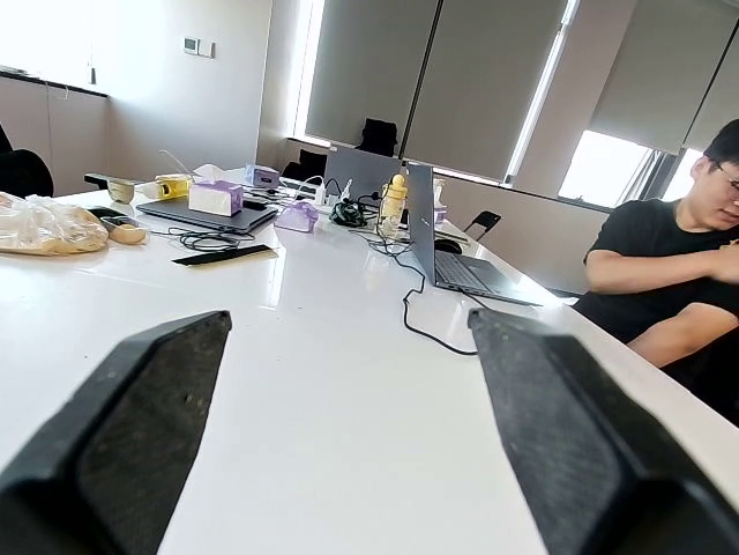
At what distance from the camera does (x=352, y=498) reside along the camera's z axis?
25.1cm

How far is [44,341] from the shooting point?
1.069 ft

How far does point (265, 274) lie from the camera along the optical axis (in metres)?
0.60

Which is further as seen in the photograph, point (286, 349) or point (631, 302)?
point (631, 302)

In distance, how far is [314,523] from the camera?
0.23 meters

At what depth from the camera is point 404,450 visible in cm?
30.4

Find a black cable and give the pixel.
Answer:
(433, 337)

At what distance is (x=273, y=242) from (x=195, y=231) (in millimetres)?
155

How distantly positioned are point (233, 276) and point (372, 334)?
0.806ft

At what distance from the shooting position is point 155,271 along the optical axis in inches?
20.38

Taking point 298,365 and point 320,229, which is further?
point 320,229

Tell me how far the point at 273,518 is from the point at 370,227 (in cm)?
101.4

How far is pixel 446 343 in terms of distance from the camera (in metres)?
0.50

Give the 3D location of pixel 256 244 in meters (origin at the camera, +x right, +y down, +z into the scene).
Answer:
(-0.214, -0.112, 0.734)

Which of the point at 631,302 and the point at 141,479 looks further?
the point at 631,302

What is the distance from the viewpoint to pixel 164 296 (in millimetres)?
455

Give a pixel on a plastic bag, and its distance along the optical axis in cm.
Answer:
[46, 224], 48.9 cm

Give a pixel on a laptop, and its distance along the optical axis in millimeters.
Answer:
(464, 275), 841 millimeters

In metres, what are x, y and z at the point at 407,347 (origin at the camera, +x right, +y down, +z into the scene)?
(0.064, 0.067, 0.474)

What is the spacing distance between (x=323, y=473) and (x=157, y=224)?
639mm
